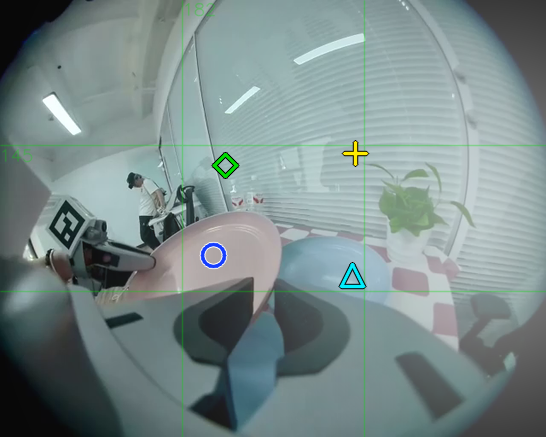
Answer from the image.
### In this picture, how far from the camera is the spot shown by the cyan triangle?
22.5 cm

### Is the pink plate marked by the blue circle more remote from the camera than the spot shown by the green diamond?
no

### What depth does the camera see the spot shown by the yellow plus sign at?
30.3 cm

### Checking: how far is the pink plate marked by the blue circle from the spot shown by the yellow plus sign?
42.7 cm

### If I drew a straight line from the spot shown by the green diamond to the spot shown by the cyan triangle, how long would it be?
79.6 cm

